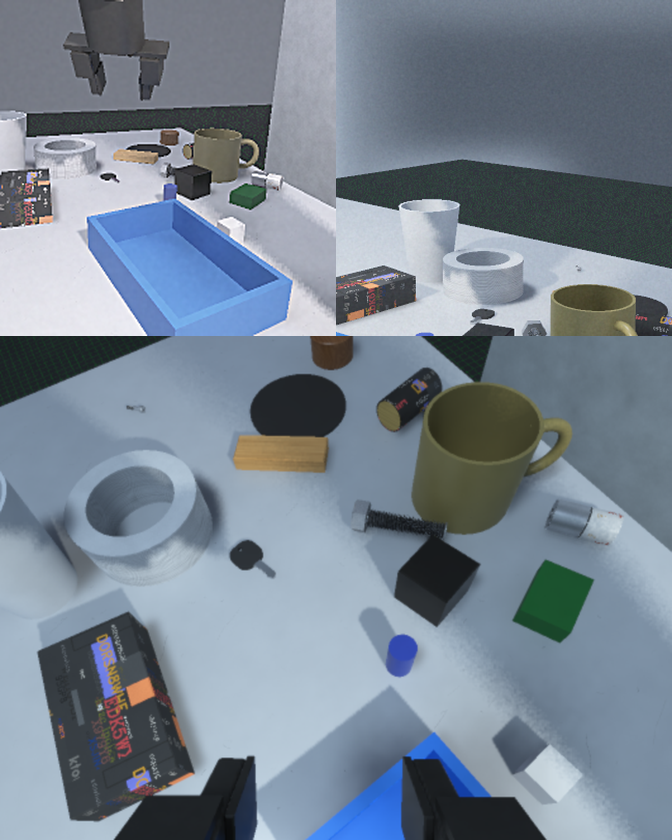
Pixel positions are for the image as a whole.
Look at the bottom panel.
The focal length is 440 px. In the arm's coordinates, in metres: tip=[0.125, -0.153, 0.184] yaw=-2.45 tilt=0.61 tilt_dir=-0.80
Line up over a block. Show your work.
Block: at (553, 601)
Spot straight below the gripper: (342, 810)
Error right in the picture ≈ 0.161 m
Error up in the picture ≈ 0.147 m
Picture right, in the arm's axes = (cos(yaw), sin(yaw)) = (cos(-2.45), sin(-2.45)) = (-0.770, -0.638)
Picture up, in the arm's axes = (-sin(yaw), cos(yaw)) = (0.638, -0.770)
Move = error right × picture right + error up × picture up = 0.161 × (-0.770, -0.638) + 0.147 × (0.638, -0.770) = (-0.030, -0.216) m
Target = tip + move = (0.125, -0.153) + (-0.030, -0.216) = (0.095, -0.369) m
Distance to move = √((-0.030)² + (-0.216)²) = 0.218 m
Lined up to begin with (within 0.02 m)? 0.218 ≥ 0.02, so no
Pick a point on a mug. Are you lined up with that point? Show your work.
Mug: at (479, 436)
Spot straight below the gripper: (342, 810)
Error right in the picture ≈ 0.126 m
Error up in the picture ≈ 0.307 m
Picture right, in the arm's axes = (cos(yaw), sin(yaw)) = (cos(-2.45), sin(-2.45)) = (-0.770, -0.638)
Picture up, in the arm's axes = (-sin(yaw), cos(yaw)) = (0.638, -0.770)
Move = error right × picture right + error up × picture up = 0.126 × (-0.770, -0.638) + 0.307 × (0.638, -0.770) = (0.099, -0.317) m
Target = tip + move = (0.125, -0.153) + (0.099, -0.317) = (0.224, -0.470) m
Distance to move = √(0.099² + (-0.317)²) = 0.332 m
Lined up (within 0.02 m)? 0.332 ≥ 0.02, so no
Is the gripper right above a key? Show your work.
Key: at (249, 558)
Spot straight below the gripper: (342, 810)
Error right in the picture ≈ -0.079 m
Error up in the picture ≈ 0.207 m
Picture right, in the arm's axes = (cos(yaw), sin(yaw)) = (cos(-2.45), sin(-2.45)) = (-0.770, -0.638)
Picture up, in the arm's axes = (-sin(yaw), cos(yaw)) = (0.638, -0.770)
Move = error right × picture right + error up × picture up = -0.079 × (-0.770, -0.638) + 0.207 × (0.638, -0.770) = (0.193, -0.109) m
Target = tip + move = (0.125, -0.153) + (0.193, -0.109) = (0.318, -0.262) m
Distance to move = √(0.193² + (-0.109)²) = 0.222 m
Lined up (within 0.02 m)? 0.222 ≥ 0.02, so no
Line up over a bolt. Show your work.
Bolt: at (391, 521)
Spot straight below the gripper: (342, 810)
Error right in the picture ≈ 0.045 m
Error up in the picture ≈ 0.229 m
Picture right, in the arm's axes = (cos(yaw), sin(yaw)) = (cos(-2.45), sin(-2.45)) = (-0.770, -0.638)
Picture up, in the arm's axes = (-sin(yaw), cos(yaw)) = (0.638, -0.770)
Move = error right × picture right + error up × picture up = 0.045 × (-0.770, -0.638) + 0.229 × (0.638, -0.770) = (0.111, -0.205) m
Target = tip + move = (0.125, -0.153) + (0.111, -0.205) = (0.236, -0.358) m
Distance to move = √(0.111² + (-0.205)²) = 0.233 m
Lined up to begin with (within 0.02 m)? 0.233 ≥ 0.02, so no
